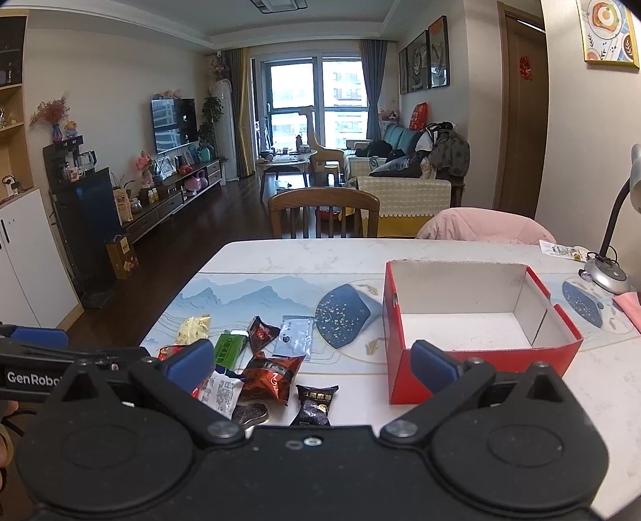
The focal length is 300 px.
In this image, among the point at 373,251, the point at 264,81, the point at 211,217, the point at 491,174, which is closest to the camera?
the point at 373,251

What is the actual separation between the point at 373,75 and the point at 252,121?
2170 mm

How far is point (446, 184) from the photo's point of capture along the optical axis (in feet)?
6.756

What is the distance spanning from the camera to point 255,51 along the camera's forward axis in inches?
165.77

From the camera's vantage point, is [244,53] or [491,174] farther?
[244,53]

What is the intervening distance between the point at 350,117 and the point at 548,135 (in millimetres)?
4193

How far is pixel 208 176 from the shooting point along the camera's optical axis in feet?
13.485

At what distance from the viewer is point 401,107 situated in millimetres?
4119

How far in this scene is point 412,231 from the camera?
223.6cm

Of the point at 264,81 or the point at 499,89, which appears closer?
the point at 499,89

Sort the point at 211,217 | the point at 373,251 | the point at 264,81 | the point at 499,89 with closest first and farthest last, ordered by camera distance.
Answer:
1. the point at 373,251
2. the point at 499,89
3. the point at 211,217
4. the point at 264,81

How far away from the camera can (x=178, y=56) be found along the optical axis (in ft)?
10.556

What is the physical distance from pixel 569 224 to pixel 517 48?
1796 mm

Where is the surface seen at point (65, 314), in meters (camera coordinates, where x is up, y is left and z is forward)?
(-0.363, 1.794, 1.538)

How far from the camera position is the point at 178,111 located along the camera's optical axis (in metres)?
3.494

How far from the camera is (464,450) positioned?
45 millimetres

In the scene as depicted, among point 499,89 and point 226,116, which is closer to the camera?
point 499,89

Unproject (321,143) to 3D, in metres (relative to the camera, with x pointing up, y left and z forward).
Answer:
(2.016, -0.015, 4.943)

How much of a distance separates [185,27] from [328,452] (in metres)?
4.601

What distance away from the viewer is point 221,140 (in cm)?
452.4

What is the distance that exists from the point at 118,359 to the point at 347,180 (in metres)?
2.995

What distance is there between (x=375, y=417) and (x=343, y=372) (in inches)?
3.69

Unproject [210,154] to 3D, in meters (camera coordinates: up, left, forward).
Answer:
(1.666, 1.712, 4.315)
